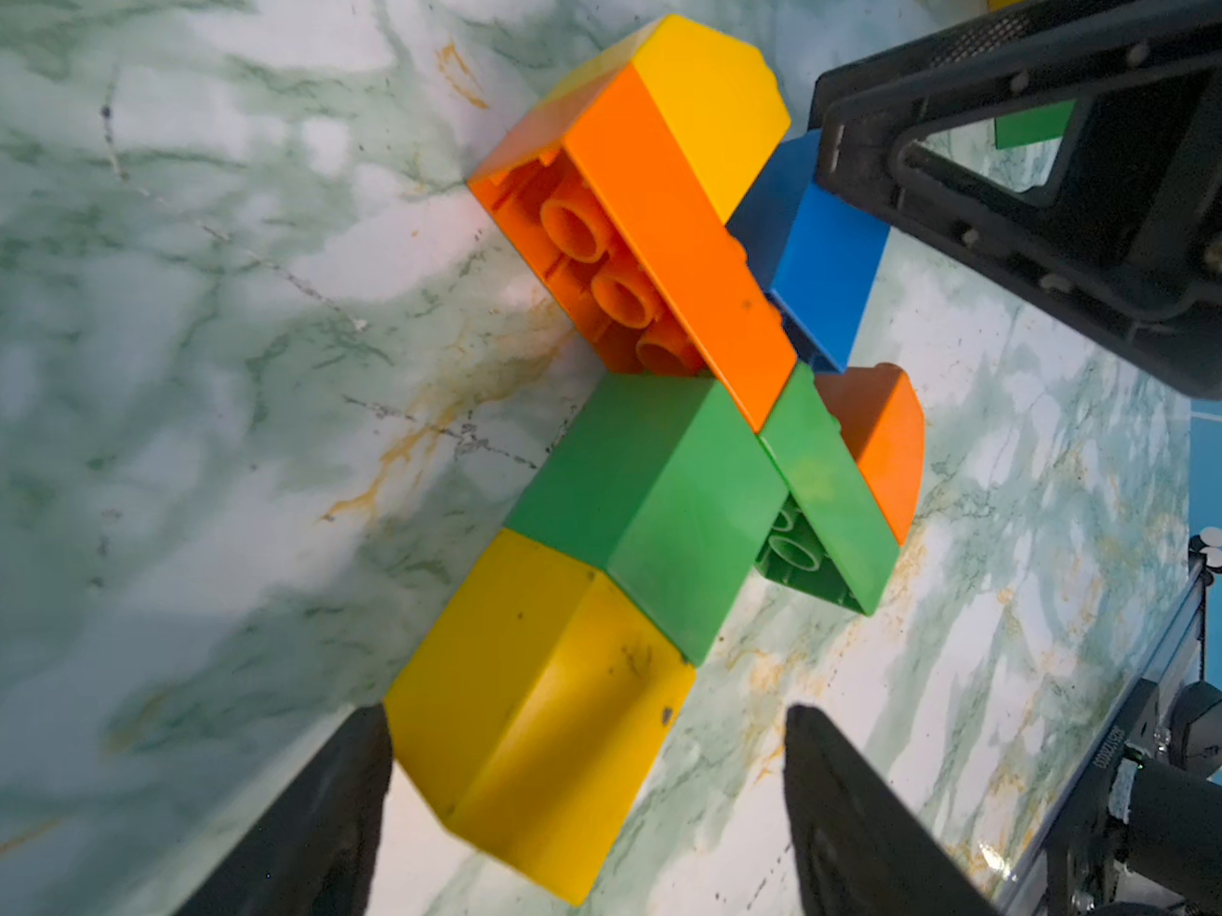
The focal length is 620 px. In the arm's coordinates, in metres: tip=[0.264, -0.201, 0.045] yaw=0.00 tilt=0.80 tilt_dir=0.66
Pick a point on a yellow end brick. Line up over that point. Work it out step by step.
Yellow end brick: pixel (542, 712)
Where the gripper would land: (567, 738)
Gap right in the image ~ -0.005 m
Gap up in the image ~ 0.006 m
Image right, in the arm's axes = (cos(yaw), sin(yaw)) = (cos(0.00), sin(0.00)) = (1.000, 0.000)
Image up, in the arm's axes = (-sin(yaw), cos(yaw)) = (0.000, 1.000)
Move = gap right * image right + gap up * image up = -0.005 * (1.000, 0.000) + 0.006 * (0.000, 1.000) = (-0.005, 0.006) m
New position = tip + move = (0.264, -0.201) + (-0.005, 0.006) = (0.259, -0.195) m
Distance to move = sqrt((-0.005)**2 + 0.006**2) = 0.008 m
Lined up before the move (within 0.02 m)? 0.008 < 0.02, so yes
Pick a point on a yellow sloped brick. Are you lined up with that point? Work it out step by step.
Yellow sloped brick: pixel (708, 107)
Where the gripper would land: (567, 738)
Gap right in the image ~ 0.030 m
Gap up in the image ~ 0.097 m
Image right, in the arm's axes = (cos(yaw), sin(yaw)) = (cos(0.00), sin(0.00)) = (1.000, 0.000)
Image up, in the arm's axes = (-sin(yaw), cos(yaw)) = (0.000, 1.000)
Move = gap right * image right + gap up * image up = 0.030 * (1.000, 0.000) + 0.097 * (0.000, 1.000) = (0.030, 0.097) m
New position = tip + move = (0.264, -0.201) + (0.030, 0.097) = (0.294, -0.104) m
Distance to move = sqrt(0.030**2 + 0.097**2) = 0.102 m
Lined up (within 0.02 m)? 0.102 >= 0.02, so no
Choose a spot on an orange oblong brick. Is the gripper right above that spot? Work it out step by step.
Orange oblong brick: pixel (674, 249)
Where the gripper would land: (567, 738)
Gap right in the image ~ 0.021 m
Gap up in the image ~ 0.073 m
Image right, in the arm's axes = (cos(yaw), sin(yaw)) = (cos(0.00), sin(0.00)) = (1.000, 0.000)
Image up, in the arm's axes = (-sin(yaw), cos(yaw)) = (0.000, 1.000)
Move = gap right * image right + gap up * image up = 0.021 * (1.000, 0.000) + 0.073 * (0.000, 1.000) = (0.021, 0.073) m
New position = tip + move = (0.264, -0.201) + (0.021, 0.073) = (0.285, -0.128) m
Distance to move = sqrt(0.021**2 + 0.073**2) = 0.076 m
Lined up (within 0.02 m)? 0.076 >= 0.02, so no
